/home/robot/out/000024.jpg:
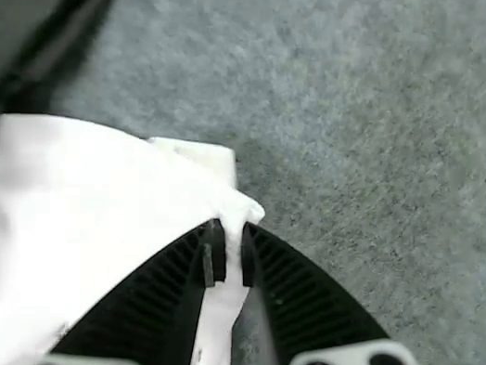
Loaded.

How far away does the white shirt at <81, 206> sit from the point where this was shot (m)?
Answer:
0.14
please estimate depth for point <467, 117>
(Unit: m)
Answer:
0.18
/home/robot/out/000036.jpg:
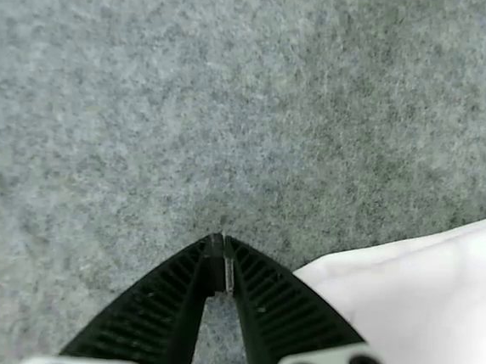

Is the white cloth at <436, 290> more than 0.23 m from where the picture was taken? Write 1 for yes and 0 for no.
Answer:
0
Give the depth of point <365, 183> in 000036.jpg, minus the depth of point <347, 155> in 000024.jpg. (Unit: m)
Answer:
-0.04
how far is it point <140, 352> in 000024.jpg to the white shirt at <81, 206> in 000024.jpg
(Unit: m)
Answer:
0.08
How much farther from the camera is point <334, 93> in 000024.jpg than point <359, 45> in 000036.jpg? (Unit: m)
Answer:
0.04
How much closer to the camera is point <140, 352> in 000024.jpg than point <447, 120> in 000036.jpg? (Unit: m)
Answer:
0.06
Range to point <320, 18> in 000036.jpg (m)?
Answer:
0.13
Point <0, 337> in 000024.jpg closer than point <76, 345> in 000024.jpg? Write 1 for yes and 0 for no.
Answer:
0
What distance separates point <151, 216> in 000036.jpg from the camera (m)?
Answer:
0.12
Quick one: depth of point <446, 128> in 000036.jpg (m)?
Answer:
0.14
